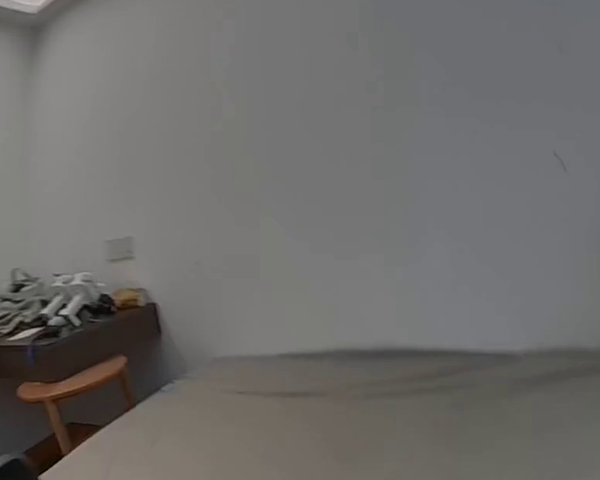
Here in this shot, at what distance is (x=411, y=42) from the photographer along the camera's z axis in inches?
54.89

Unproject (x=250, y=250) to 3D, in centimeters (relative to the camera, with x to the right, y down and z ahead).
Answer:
(-18.9, 3.6, 168.3)

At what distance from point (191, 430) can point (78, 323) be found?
0.77 metres

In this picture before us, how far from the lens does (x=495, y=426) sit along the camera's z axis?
849 millimetres

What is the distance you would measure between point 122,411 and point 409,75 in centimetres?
160.2

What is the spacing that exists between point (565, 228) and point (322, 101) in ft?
3.06

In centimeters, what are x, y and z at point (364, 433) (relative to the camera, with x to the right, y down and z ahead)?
(13.3, 44.4, 94.4)

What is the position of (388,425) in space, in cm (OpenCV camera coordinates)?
(19.5, 43.7, 96.2)

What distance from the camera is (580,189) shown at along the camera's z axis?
1.19 m

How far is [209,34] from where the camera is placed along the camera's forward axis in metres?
1.73

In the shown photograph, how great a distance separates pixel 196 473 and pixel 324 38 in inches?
55.41

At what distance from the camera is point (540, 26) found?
1215 millimetres

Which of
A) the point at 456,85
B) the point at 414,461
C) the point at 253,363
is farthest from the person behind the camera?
the point at 253,363

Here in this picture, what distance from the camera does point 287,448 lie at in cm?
93.9

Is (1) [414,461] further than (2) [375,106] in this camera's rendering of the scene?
No

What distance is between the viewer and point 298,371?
1441 mm

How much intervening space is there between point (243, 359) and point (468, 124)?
118.0 centimetres

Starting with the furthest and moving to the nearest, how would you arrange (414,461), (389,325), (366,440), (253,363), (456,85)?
(253,363), (389,325), (456,85), (366,440), (414,461)

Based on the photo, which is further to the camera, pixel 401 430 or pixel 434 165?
pixel 434 165

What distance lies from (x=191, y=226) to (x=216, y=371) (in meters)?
0.58

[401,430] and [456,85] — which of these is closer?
[401,430]

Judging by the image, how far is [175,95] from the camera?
1.80 meters

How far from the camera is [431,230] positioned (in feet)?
4.58
